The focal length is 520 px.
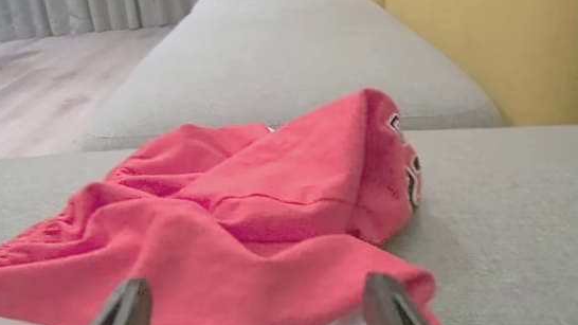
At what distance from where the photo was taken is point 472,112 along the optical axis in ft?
2.25

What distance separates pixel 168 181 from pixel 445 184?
0.619 feet

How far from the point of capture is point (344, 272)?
0.20 m

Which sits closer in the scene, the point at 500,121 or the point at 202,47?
the point at 500,121

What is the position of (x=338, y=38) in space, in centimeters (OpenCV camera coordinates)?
(8.2, -20.8, 95.3)

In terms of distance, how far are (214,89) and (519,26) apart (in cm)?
39.6

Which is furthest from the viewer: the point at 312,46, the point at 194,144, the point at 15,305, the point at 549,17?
the point at 312,46

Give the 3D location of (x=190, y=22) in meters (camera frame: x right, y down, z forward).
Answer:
(-0.245, -0.337, 1.340)

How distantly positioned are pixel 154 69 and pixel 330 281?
744mm

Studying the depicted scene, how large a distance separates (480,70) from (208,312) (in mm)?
732

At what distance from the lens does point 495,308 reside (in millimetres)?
245

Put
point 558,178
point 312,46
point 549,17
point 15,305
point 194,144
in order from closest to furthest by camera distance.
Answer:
point 15,305 < point 194,144 < point 558,178 < point 549,17 < point 312,46

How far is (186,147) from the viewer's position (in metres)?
0.32

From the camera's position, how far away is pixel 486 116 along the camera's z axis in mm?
688

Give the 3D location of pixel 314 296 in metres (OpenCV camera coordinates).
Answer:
(0.010, 0.051, 0.194)

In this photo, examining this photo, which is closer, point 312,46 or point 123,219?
point 123,219

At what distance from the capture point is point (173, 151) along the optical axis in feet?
1.03

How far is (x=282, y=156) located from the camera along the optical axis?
275 millimetres

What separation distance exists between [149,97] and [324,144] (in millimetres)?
513

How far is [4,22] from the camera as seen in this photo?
366.5cm

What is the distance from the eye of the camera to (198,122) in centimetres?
66.4

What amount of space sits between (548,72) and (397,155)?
0.45 m

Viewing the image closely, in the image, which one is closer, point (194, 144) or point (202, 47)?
point (194, 144)
